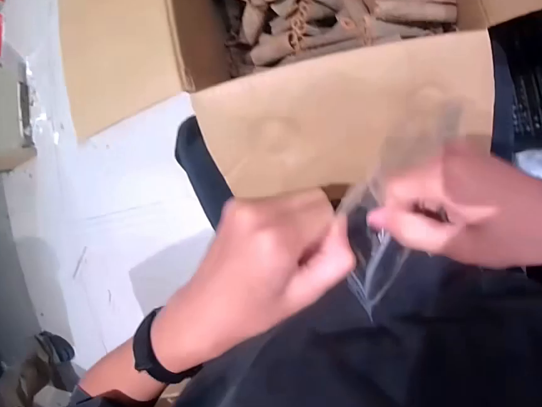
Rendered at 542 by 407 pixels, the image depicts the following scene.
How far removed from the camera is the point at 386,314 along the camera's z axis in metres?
0.29

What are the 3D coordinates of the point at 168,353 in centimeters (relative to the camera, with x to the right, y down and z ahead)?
(-7.9, 10.8, 26.3)

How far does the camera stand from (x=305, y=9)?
0.49m

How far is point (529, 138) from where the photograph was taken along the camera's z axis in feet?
2.18

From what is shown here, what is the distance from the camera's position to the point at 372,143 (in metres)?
0.40

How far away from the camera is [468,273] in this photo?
30.1cm

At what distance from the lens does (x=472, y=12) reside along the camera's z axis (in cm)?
36.0

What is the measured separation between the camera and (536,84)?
572mm

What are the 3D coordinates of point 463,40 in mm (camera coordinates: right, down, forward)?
(192, -174, 337)

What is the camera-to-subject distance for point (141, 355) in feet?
0.90

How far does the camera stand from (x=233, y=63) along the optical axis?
1.963 ft

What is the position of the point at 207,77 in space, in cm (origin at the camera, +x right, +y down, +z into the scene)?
(-9.6, -18.3, 53.6)
